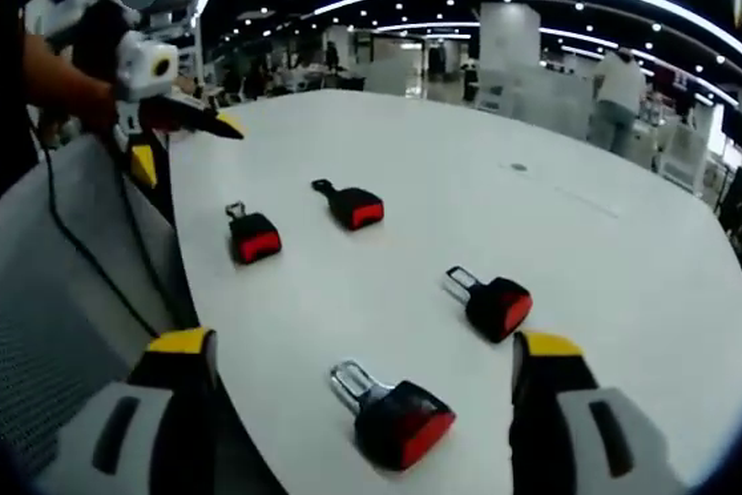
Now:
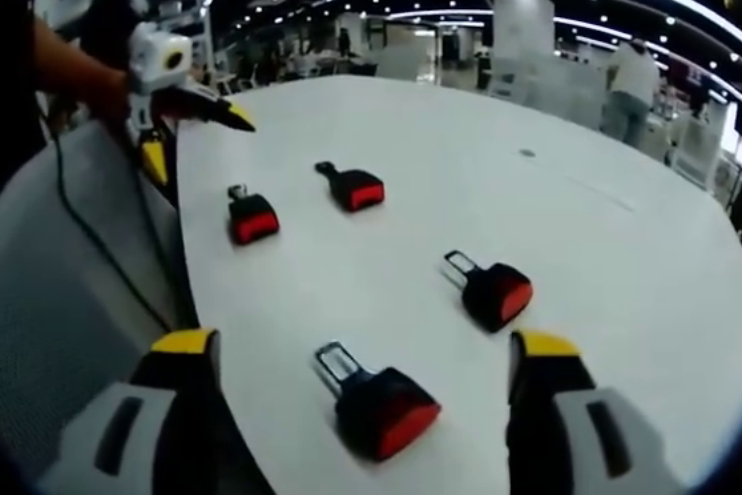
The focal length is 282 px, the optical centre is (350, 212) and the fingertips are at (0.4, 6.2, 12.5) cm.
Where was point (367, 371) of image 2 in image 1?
[383, 386]
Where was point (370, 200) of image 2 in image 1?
[370, 218]
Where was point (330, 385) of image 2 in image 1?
[347, 402]
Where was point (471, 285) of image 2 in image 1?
[473, 299]
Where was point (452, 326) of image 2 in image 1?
[457, 340]
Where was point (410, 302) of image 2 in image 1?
[416, 318]
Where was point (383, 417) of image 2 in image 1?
[402, 428]
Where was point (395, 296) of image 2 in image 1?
[401, 312]
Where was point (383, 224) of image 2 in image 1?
[383, 241]
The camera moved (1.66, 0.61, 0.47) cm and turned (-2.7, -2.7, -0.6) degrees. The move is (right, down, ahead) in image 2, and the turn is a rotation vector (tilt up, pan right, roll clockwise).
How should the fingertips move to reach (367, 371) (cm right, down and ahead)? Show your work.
Match in image 1: (383, 386)
Lens distortion: large, but it mostly cancels out here
With the camera's turn undone = (383, 386) rotated by (2.7, 2.7, 0.6) degrees = (394, 370)
Shift in x = 394 - 367 = 27 px
Pixels from centre = 394 - 350 = 44 px
Depth = (focal length * move right - pixels from centre * move ahead) / shift = (282 * 1.66 - 44 * 0.47) / 27 = (468.12 - 20.68) / 27 = 447.44 / 27 = 16.6 cm
Right of the camera ≈ 1.1 cm
Down from the camera ≈ 10.6 cm
From the fingertips = (right, down, depth) - fingertips = (1.1, 10.6, 16.6) - (0.4, 6.2, 12.5) = (0.7, 4.4, 4.1) cm
If I closed now, would that point be between the fingertips? no
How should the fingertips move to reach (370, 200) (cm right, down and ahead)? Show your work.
Match in image 1: (370, 218)
Lens distortion: small
With the camera's turn undone = (370, 218) rotated by (2.7, 2.7, 0.6) degrees = (383, 205)
Shift in x = 383 - 370 = 13 px
Pixels from centre = 383 - 350 = 33 px
Depth = (focal length * move right - pixels from centre * move ahead) / shift = (282 * 1.66 - 33 * 0.47) / 13 = (468.12 - 15.51) / 13 = 452.61 / 13 = 34.8 cm
Right of the camera = (x - centre x) * depth / focal length = (370 - 350) * 34.8 / 282 = 2.5 cm
Down from the camera = (y - centre y) * depth / focal length = (200 - 212) * 34.8 / 282 = -1.5 cm
From the fingertips = (right, down, depth) - fingertips = (2.5, -1.5, 34.8) - (0.4, 6.2, 12.5) = (2.1, -7.7, 22.3) cm
If I closed now, would that point be between the fingertips? no
